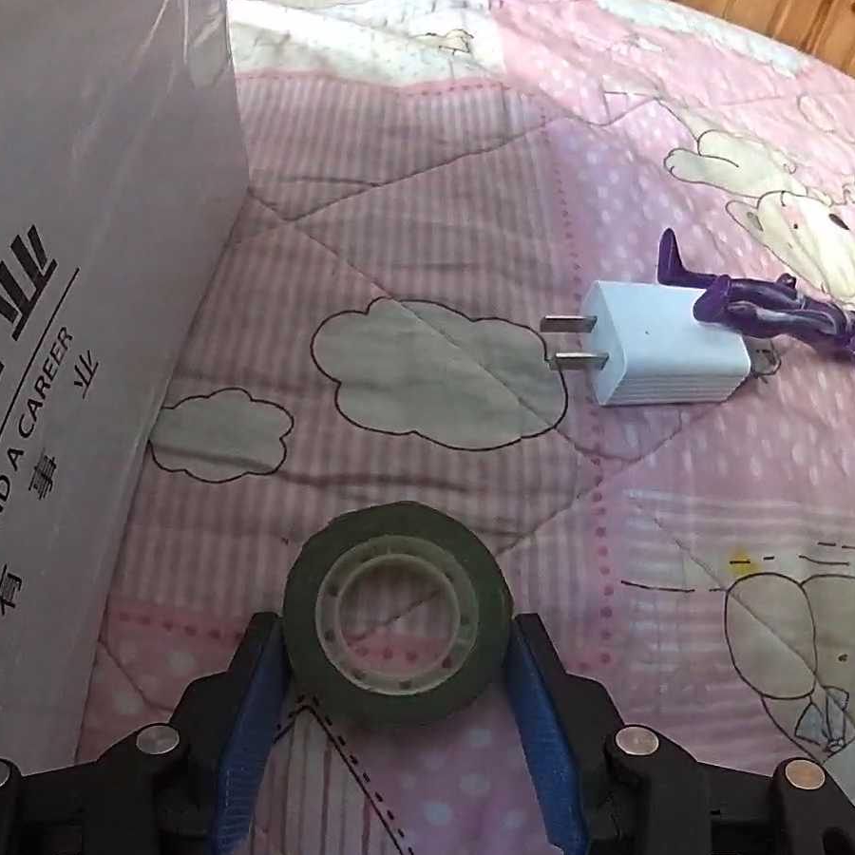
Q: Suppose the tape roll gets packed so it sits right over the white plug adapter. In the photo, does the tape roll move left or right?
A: right
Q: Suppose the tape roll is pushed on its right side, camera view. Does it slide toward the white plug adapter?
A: no
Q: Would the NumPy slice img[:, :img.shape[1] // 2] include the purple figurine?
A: no
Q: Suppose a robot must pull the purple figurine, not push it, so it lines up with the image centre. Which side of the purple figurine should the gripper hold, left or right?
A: left
